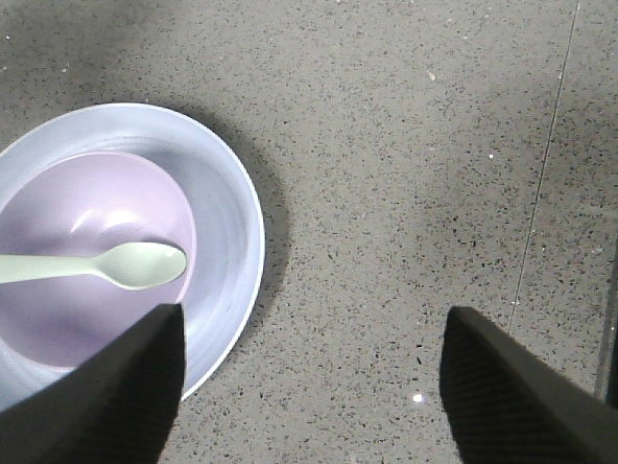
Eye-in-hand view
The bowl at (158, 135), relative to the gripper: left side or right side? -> left
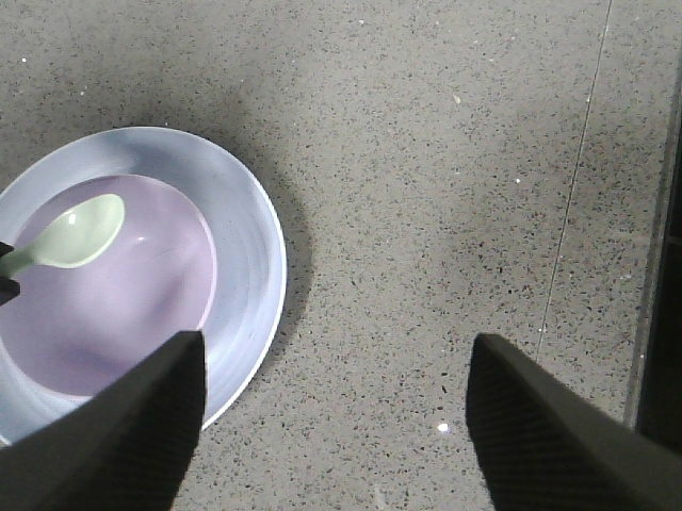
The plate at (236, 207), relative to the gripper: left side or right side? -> left
